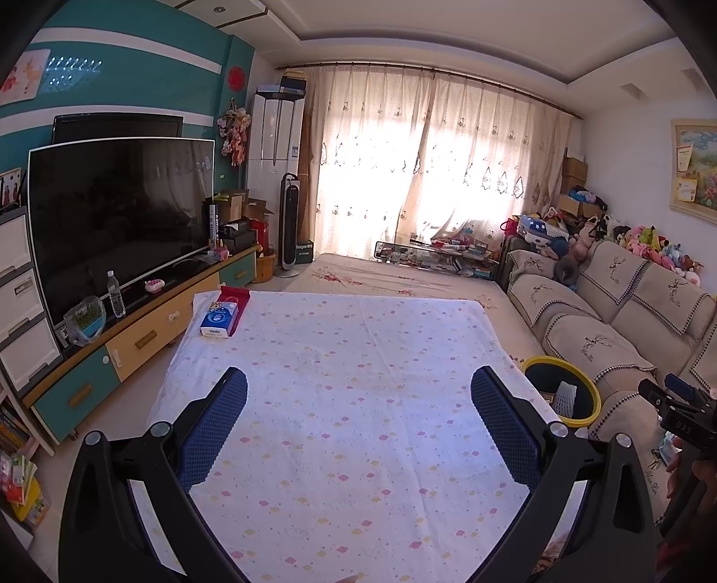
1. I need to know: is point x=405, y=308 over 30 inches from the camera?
no
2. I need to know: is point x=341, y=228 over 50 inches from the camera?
yes
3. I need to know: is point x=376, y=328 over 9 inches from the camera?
yes
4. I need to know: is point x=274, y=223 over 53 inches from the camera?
yes
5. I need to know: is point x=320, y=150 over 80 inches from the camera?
yes
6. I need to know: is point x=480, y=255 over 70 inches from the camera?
yes
